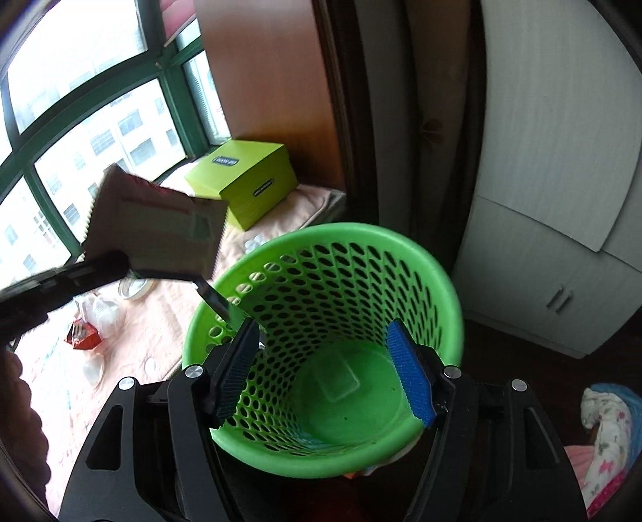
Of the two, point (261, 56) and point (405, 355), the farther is point (261, 56).
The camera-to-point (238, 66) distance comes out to 33.2 cm.
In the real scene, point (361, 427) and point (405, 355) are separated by 31.0 cm, point to point.
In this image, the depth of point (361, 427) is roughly 31.2 cm.
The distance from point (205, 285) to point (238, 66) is 41.4 cm.
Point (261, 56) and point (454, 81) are 41.1 cm apart.
